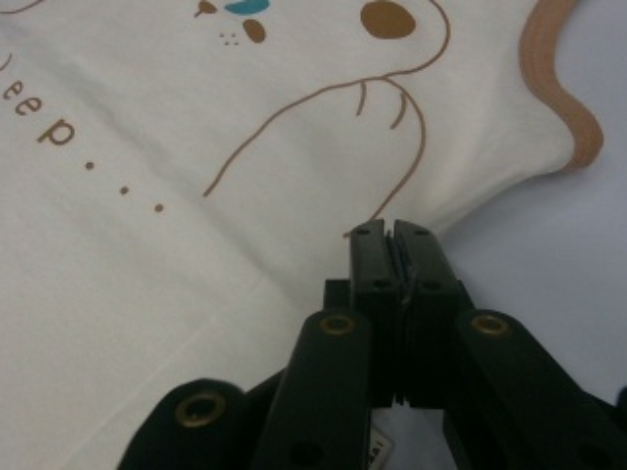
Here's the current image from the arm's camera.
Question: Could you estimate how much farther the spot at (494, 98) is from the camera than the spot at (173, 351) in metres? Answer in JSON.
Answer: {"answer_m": 0.042}

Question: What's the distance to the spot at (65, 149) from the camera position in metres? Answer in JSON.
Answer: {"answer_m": 0.134}

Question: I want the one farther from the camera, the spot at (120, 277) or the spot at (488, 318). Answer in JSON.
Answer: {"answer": "spot at (120, 277)"}

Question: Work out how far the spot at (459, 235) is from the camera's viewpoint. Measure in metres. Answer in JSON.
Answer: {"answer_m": 0.100}

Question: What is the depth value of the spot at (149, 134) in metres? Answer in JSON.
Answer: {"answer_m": 0.135}

